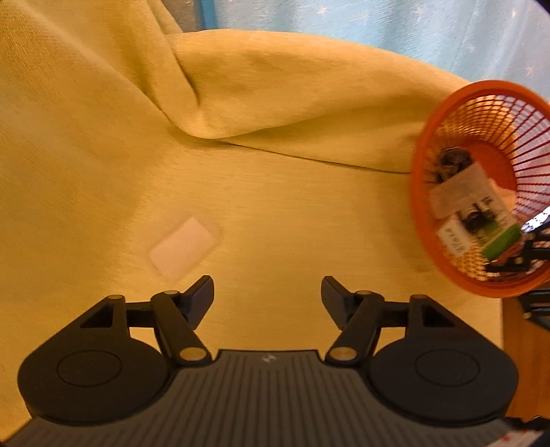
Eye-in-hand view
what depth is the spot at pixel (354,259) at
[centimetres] 29.8 cm
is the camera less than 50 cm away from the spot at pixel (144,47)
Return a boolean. True
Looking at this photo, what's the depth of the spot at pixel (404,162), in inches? 13.5 in
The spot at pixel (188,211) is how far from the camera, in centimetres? 32.0 cm
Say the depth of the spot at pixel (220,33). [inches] 10.0 in
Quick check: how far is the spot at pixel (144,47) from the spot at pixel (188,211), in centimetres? 21.3 cm
